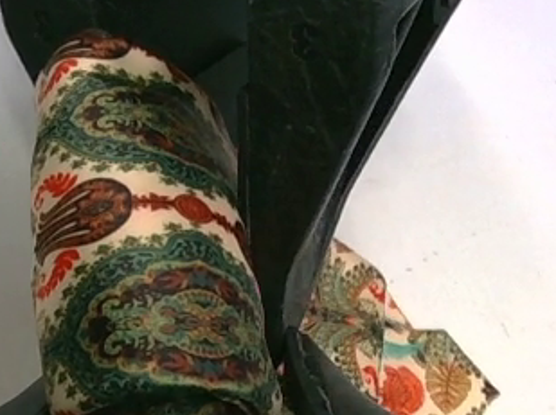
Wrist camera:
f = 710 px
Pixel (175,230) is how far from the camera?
4.2 inches
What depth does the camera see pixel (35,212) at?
4.4 inches
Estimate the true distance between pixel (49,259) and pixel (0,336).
2.4 inches
